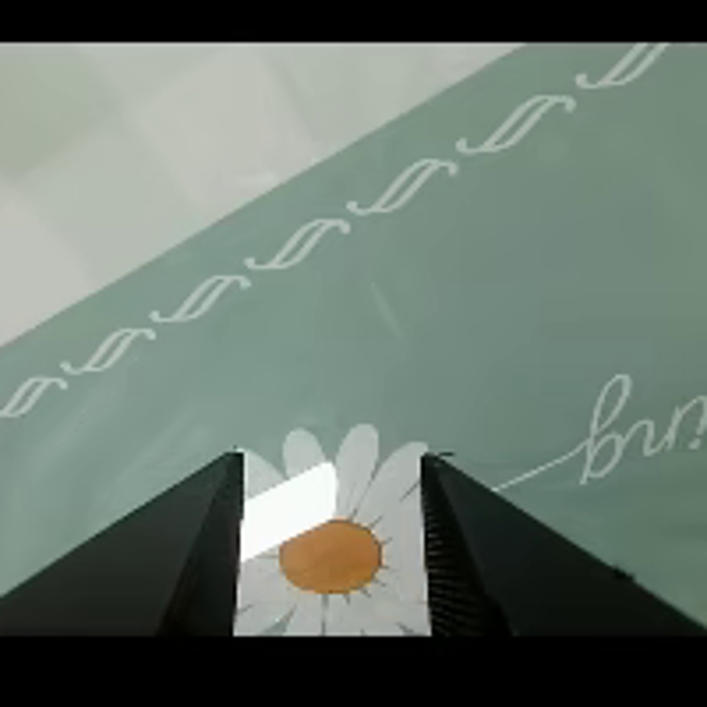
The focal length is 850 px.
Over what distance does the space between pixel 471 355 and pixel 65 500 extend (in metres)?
0.152

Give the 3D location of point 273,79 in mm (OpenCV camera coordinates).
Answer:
(-21, -74, 229)

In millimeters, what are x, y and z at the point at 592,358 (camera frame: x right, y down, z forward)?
(77, 2, 273)

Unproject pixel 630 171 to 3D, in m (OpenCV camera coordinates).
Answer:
(0.079, -0.052, 0.243)

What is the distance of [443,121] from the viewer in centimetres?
23.6

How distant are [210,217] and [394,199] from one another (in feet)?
0.177

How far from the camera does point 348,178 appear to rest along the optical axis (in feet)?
0.797

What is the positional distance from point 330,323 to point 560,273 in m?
0.072

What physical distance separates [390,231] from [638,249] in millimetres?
74

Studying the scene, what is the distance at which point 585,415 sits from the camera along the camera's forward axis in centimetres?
28.4

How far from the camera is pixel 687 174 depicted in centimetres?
24.4

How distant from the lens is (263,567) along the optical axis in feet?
1.042

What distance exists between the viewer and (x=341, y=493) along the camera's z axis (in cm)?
30.0

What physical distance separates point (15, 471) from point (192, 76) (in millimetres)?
153

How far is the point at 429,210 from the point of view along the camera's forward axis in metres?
0.248

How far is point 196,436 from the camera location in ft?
0.943

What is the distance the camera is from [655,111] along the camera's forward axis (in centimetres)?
23.5

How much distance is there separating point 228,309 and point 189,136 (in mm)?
55
